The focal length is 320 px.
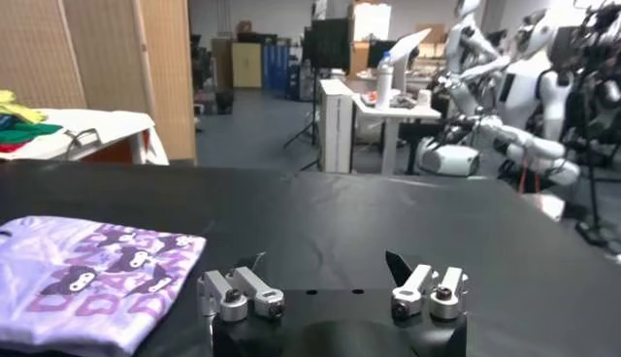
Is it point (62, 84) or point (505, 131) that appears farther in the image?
point (62, 84)

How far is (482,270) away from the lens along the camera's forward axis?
0.442 metres

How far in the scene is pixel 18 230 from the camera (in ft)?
1.437

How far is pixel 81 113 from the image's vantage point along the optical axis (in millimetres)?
1233

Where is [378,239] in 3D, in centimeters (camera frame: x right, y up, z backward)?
(10.5, -8.8, -50.5)

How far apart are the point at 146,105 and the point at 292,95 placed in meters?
4.811

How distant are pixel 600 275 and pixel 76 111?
5.424 ft

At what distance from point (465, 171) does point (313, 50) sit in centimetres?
168.2

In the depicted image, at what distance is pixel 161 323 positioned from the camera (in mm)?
342

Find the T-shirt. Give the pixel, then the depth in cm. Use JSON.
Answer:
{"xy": [88, 280], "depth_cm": 35.3}

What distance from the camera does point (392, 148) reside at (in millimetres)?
1637

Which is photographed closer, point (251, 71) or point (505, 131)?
point (505, 131)

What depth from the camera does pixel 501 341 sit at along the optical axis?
33.4 centimetres

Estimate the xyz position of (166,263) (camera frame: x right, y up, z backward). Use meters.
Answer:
(-0.179, -0.098, -0.389)

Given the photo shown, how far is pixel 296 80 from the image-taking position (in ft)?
22.160

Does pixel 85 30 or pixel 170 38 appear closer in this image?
pixel 85 30

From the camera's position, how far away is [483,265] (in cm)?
45.1

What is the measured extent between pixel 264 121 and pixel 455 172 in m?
2.822
